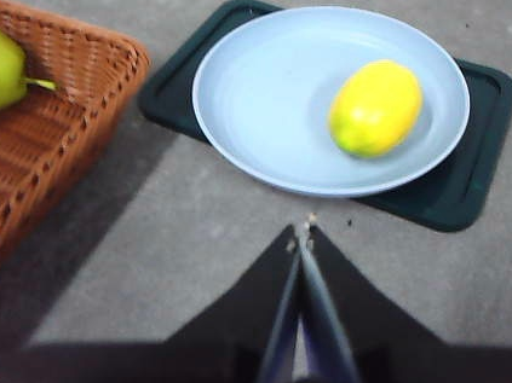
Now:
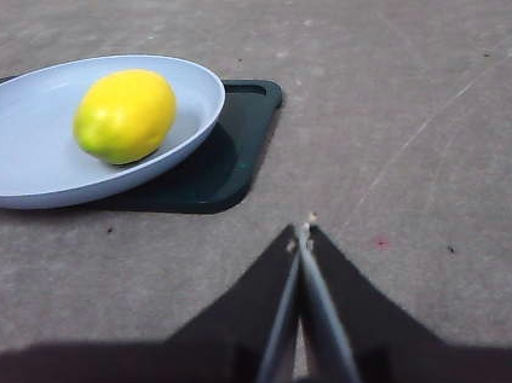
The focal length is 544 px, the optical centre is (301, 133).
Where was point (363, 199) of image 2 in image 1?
out of view
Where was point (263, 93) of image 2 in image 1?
[496, 89]
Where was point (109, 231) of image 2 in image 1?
[349, 223]
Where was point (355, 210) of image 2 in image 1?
out of view
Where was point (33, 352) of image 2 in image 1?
on the gripper
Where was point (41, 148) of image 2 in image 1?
[284, 106]
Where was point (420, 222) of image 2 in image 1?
out of view
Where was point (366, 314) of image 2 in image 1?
on the gripper
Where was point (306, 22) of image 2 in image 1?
out of view
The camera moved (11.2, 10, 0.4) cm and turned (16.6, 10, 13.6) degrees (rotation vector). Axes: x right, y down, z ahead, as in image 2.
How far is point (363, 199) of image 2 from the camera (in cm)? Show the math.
Match in image 1: out of view, so can't triangulate
Depth ≈ 33.5 cm
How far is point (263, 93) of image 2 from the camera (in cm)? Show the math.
Match in image 1: (496, 89)
Lens distortion: small
Without the rotation = (496, 89) rotated by (-16.6, -10, -13.6) degrees = (399, 213)
Shift in x = 399 − 263 = 136 px
Pixels from centre = 399 − 301 = 98 px
Depth = (focal length × move right − pixels from centre × move ahead) / shift = (544 × 11.2 − 98 × 0.4) / 136 = (6092.8 − 39.2) / 136 = 6053.6 / 136 = 44.5 cm
